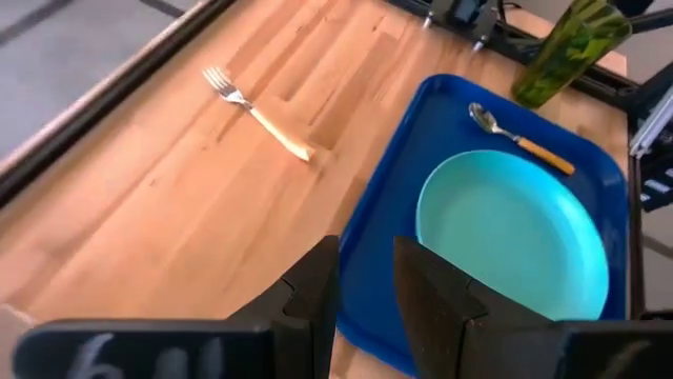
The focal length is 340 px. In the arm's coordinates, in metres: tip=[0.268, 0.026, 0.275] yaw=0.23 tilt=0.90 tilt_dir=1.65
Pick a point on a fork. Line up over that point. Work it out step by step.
Fork: at (300, 148)
Spot straight below the gripper: (301, 350)
Error right in the picture ≈ -0.015 m
Error up in the picture ≈ 0.247 m
Picture right, in the arm's axes = (cos(yaw), sin(yaw)) = (cos(0.23), sin(0.23)) = (0.974, 0.228)
Picture up, in the arm's axes = (-sin(yaw), cos(yaw)) = (-0.228, 0.974)
Move = error right × picture right + error up × picture up = -0.015 × (0.974, 0.228) + 0.247 × (-0.228, 0.974) = (-0.071, 0.237) m
Target = tip + move = (0.268, 0.026) + (-0.071, 0.237) = (0.197, 0.263) m
Distance to move = √((-0.071)² + 0.237²) = 0.247 m
Lined up to begin with (within 0.02 m)? 0.247 ≥ 0.02, so no
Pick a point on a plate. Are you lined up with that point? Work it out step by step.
Plate: at (503, 221)
Spot straight below the gripper: (301, 350)
Error right in the picture ≈ 0.272 m
Error up in the picture ≈ 0.165 m
Picture right, in the arm's axes = (cos(yaw), sin(yaw)) = (cos(0.23), sin(0.23)) = (0.974, 0.228)
Picture up, in the arm's axes = (-sin(yaw), cos(yaw)) = (-0.228, 0.974)
Move = error right × picture right + error up × picture up = 0.272 × (0.974, 0.228) + 0.165 × (-0.228, 0.974) = (0.227, 0.223) m
Target = tip + move = (0.268, 0.026) + (0.227, 0.223) = (0.495, 0.249) m
Distance to move = √(0.227² + 0.223²) = 0.318 m
Lined up (within 0.02 m)? 0.318 ≥ 0.02, so no
